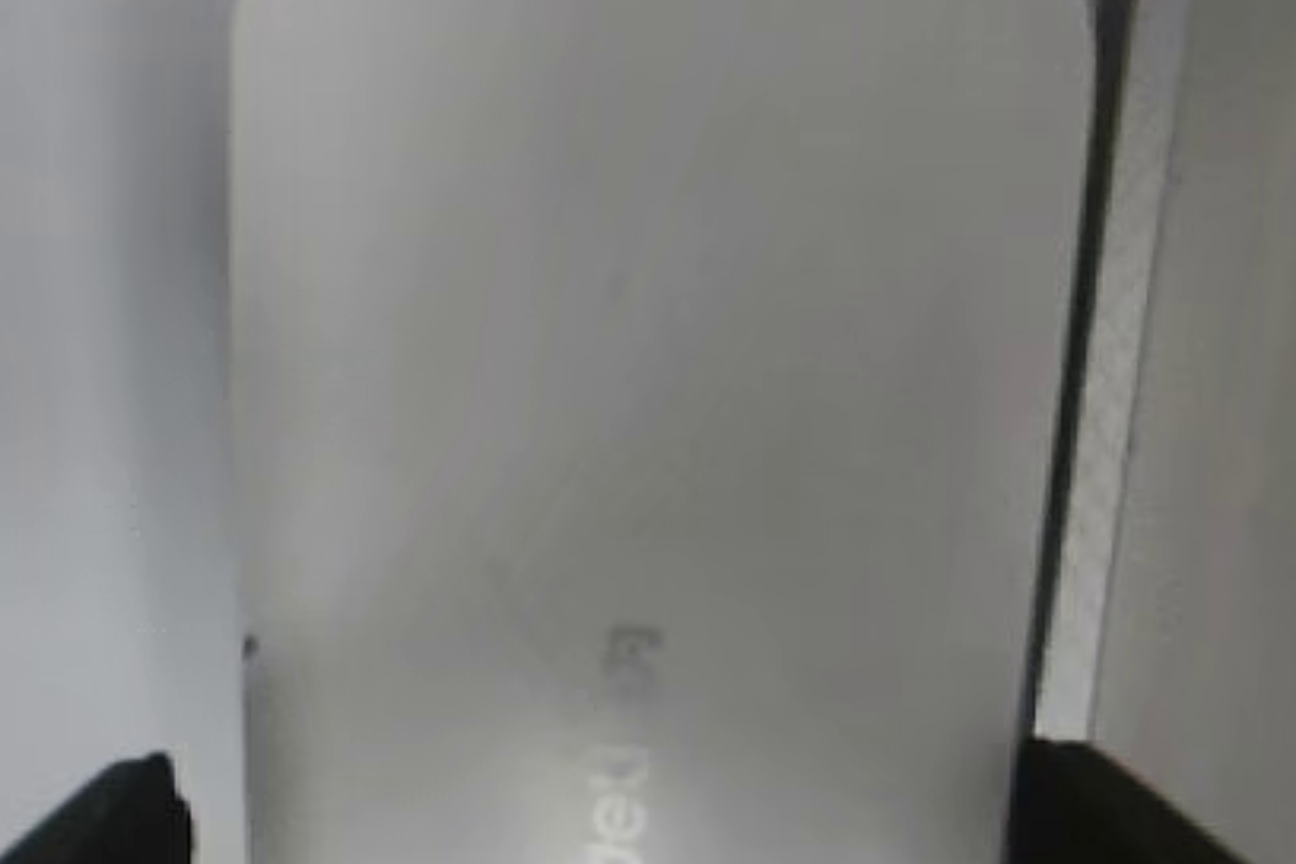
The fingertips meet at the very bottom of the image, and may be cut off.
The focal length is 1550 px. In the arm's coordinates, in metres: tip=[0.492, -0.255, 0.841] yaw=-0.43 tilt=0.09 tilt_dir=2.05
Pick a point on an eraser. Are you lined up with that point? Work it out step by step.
Eraser: at (649, 592)
Where the gripper would land: (595, 796)
Error right in the image ≈ 0.005 m
Error up in the image ≈ 0.019 m
Image right, in the arm's axes = (cos(yaw), sin(yaw)) = (cos(-0.43), sin(-0.43)) = (0.909, -0.417)
Image up, in the arm's axes = (-sin(yaw), cos(yaw)) = (0.417, 0.909)
Move = error right · image right + error up · image up = 0.005 · (0.909, -0.417) + 0.019 · (0.417, 0.909) = (0.012, 0.015) m
Goal = tip + move = (0.492, -0.255) + (0.012, 0.015) = (0.504, -0.240) m
Distance to move = √(0.012² + 0.015²) = 0.019 m
Lined up (within 0.02 m)? 0.019 < 0.02, so yes
